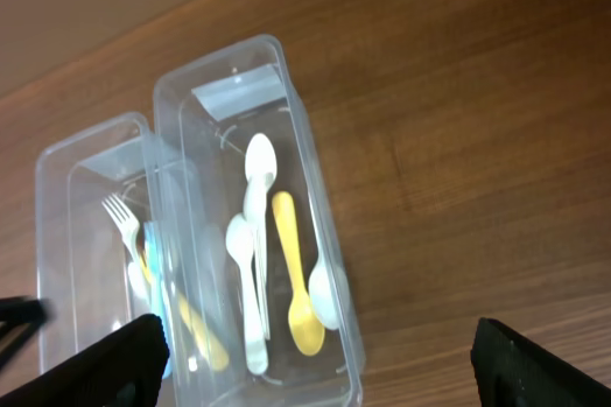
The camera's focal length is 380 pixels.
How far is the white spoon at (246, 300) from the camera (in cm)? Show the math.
Real size ≈ 15.8 cm
Edges: (236, 216), (256, 373)
Apparent size = √((256 - 236)² + (373 - 216)²) = 158 px
Depth = focal length × real size / apparent size = 380 × 15.8 / 158 = 38.0 cm
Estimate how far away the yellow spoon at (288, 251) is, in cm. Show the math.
Real size ≈ 16.0 cm
Edges: (274, 195), (314, 355)
Apparent size = √((314 - 274)² + (355 - 195)²) = 165 px
Depth = focal length × real size / apparent size = 380 × 16.0 / 165 = 36.8 cm
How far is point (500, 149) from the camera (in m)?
0.36
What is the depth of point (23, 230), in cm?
49.8
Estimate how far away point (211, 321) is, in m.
0.37
